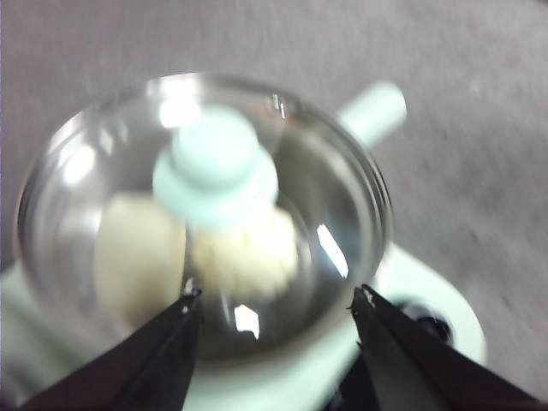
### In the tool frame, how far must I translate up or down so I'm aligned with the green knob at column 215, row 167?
up: 3.6 cm

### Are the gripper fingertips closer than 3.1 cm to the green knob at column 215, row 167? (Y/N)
N

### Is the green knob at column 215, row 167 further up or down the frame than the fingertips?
up

